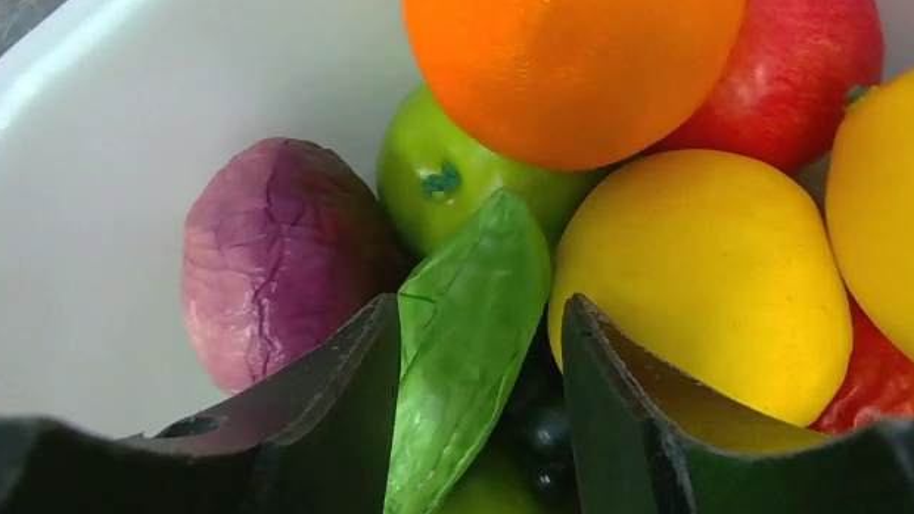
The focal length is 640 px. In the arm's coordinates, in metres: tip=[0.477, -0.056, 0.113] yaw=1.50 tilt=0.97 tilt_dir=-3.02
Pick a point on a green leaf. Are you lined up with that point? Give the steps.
Green leaf: at (463, 380)
Where the gripper would land if it went straight down: (481, 306)
Offset right in the picture: about -0.005 m
Offset up in the picture: about -0.017 m
Picture right, in the arm's axes = (cos(yaw), sin(yaw)) = (cos(1.50), sin(1.50)) = (0.071, 0.997)
Picture up, in the arm's axes = (-sin(yaw), cos(yaw)) = (-0.997, 0.071)
Move = offset right * picture right + offset up * picture up = -0.005 * (0.071, 0.997) + (-0.017) * (-0.997, 0.071) = (0.017, -0.006) m
New position = tip + move = (0.477, -0.056) + (0.017, -0.006) = (0.494, -0.062) m
Length of the move = sqrt(0.017^2 + (-0.006)^2) = 0.018 m
Lined up (within 0.02 m)? 0.018 < 0.02, so yes
